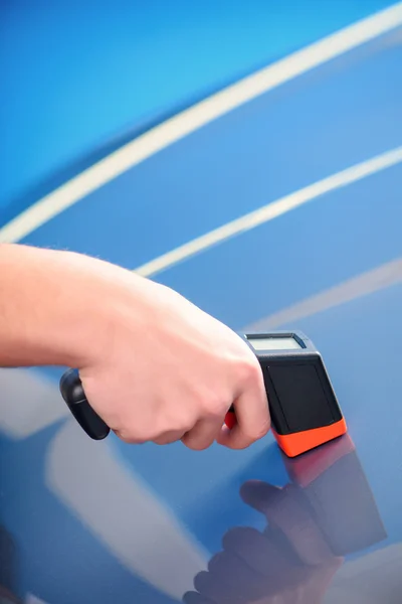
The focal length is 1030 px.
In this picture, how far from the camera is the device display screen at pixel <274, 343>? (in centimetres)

Maybe 71.9 cm.

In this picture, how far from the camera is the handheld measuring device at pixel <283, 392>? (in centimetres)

Maybe 68.7 cm.

